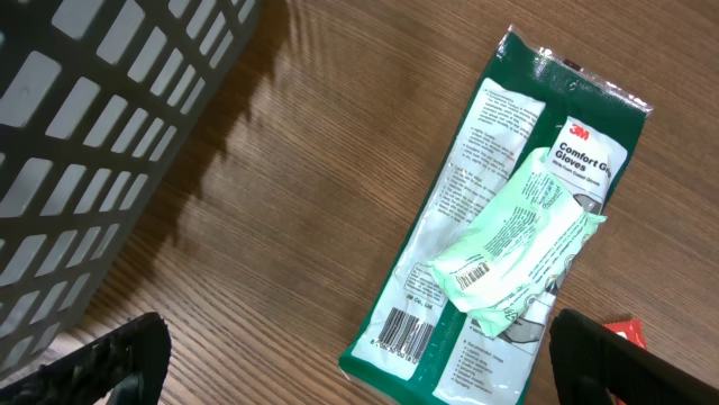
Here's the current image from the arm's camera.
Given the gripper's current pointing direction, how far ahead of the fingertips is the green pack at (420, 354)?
122 millimetres in the pointing direction.
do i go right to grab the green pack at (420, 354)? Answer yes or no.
Yes.
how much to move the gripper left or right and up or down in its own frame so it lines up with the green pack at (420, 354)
It's 45 millimetres right and 147 millimetres down.
